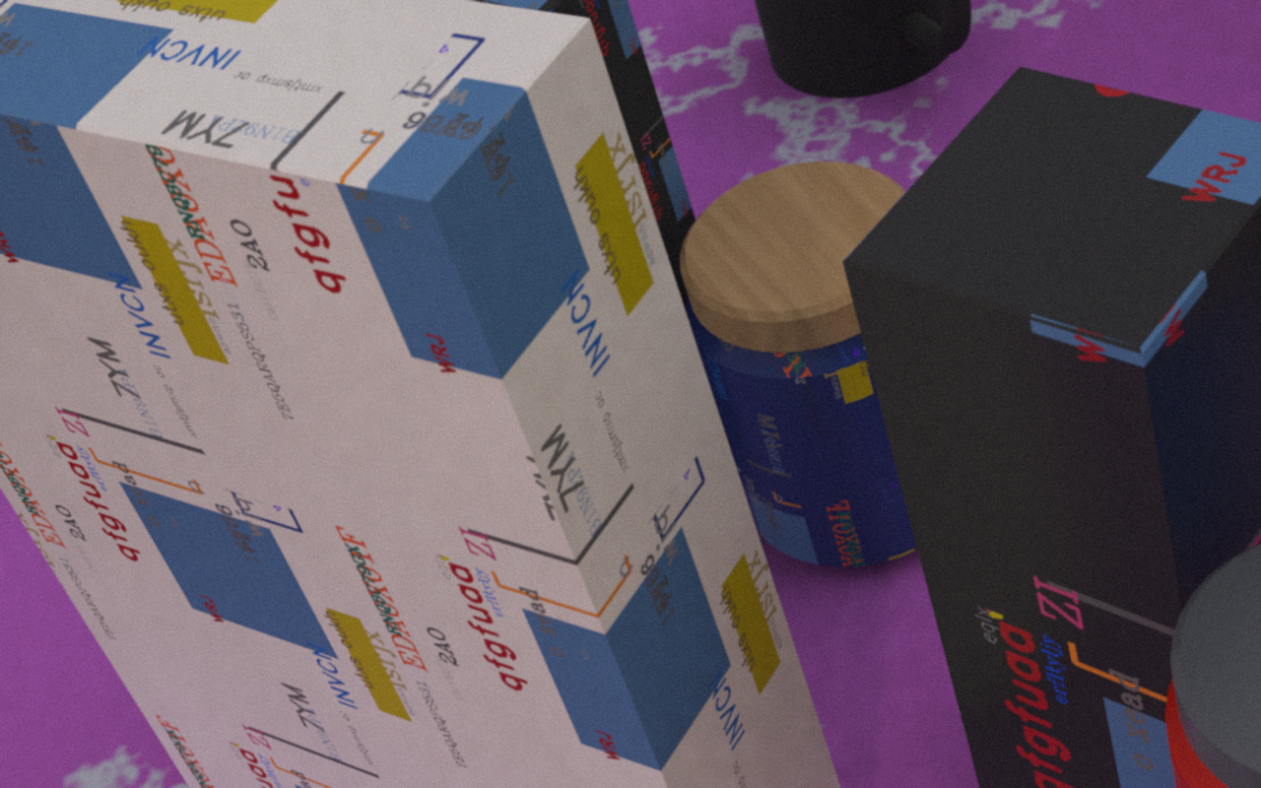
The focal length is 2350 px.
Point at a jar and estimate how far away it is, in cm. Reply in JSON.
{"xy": [798, 360], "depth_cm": 63.0}
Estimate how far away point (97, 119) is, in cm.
44.9
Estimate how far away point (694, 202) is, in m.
0.83
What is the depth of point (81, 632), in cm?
75.3
